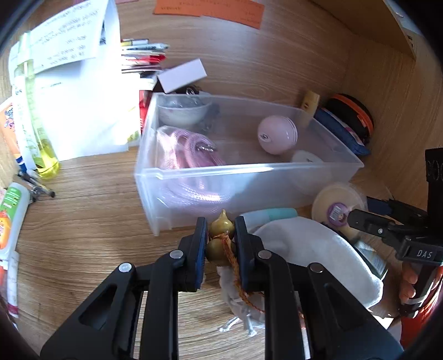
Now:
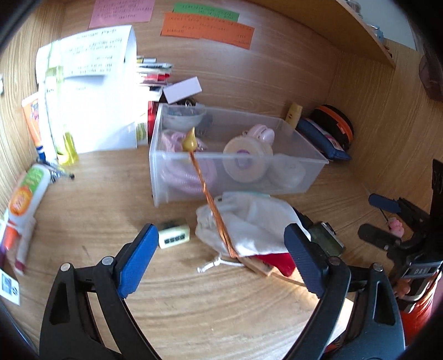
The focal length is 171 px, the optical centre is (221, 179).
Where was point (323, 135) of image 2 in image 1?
[344, 127]
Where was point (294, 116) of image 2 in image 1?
[311, 106]
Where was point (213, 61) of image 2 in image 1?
[218, 42]
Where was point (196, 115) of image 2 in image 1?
[200, 106]
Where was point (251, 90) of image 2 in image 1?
[262, 75]
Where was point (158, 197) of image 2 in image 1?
[157, 224]
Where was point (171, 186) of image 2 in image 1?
[174, 210]
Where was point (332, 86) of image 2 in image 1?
[348, 73]
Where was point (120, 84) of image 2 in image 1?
[101, 73]
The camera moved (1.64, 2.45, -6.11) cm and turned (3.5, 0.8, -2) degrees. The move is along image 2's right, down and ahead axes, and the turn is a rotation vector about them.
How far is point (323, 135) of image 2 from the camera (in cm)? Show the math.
Match in image 1: (344, 127)
Lens distortion: too large to triangulate
Depth: about 38.4 cm
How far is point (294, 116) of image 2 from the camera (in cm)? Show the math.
Match in image 1: (311, 106)
Lens distortion: too large to triangulate
Depth: about 43.4 cm
